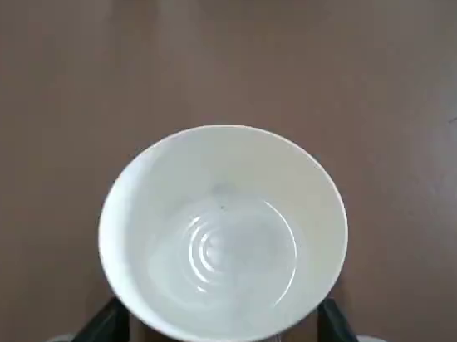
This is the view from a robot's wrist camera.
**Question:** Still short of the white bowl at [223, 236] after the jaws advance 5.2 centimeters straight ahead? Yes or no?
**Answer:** No.

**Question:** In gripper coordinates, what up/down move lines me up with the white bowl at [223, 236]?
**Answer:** Up: 2.8 centimeters.

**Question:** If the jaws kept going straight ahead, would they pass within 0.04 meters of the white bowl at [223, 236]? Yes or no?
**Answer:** Yes.

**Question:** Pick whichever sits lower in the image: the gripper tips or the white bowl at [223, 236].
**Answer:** The gripper tips.

